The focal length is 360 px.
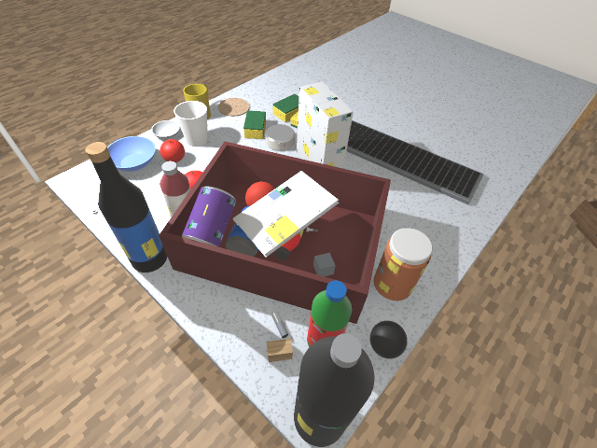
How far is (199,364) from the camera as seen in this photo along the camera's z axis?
59.64 inches

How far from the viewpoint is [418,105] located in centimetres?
121.8

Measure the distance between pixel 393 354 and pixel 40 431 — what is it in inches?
56.12

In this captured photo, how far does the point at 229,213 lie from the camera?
0.72 metres

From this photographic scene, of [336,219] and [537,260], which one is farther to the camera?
[537,260]

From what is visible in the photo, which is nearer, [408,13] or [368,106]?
[368,106]

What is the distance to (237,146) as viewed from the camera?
0.86 m

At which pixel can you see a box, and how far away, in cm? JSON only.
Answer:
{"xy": [323, 125], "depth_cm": 83.7}

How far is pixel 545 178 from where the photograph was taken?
234.6cm

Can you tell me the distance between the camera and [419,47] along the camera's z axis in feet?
4.91

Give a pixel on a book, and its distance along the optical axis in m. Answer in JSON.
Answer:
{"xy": [284, 212], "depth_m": 0.753}

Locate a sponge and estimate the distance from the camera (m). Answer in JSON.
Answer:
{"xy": [255, 124], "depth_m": 1.049}

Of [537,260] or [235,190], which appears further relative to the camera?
[537,260]

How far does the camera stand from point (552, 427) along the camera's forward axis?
1419 millimetres

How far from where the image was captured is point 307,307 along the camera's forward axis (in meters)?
0.72

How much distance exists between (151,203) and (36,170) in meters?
1.81

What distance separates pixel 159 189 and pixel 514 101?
1203mm

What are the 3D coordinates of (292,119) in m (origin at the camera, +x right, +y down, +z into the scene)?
(-0.018, -0.314, 1.097)

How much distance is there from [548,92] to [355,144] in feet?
2.68

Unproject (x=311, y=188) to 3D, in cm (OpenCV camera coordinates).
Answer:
(2.7, -7.7, 77.9)
